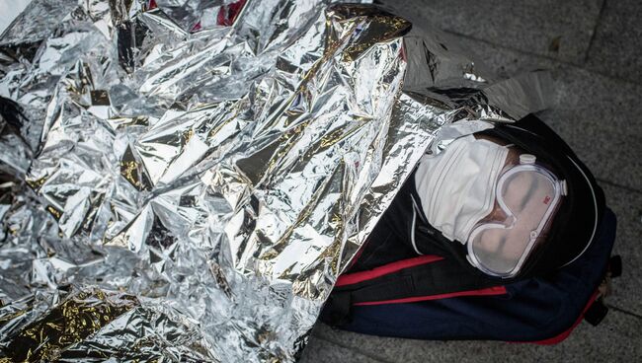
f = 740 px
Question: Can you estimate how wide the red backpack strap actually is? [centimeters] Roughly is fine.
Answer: 6

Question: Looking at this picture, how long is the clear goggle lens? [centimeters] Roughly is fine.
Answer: 16

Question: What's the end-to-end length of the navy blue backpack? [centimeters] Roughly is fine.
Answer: 43

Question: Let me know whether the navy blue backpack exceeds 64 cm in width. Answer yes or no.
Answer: No

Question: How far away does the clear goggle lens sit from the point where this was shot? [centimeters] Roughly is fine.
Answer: 98

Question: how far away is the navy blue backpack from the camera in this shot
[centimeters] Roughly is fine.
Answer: 105

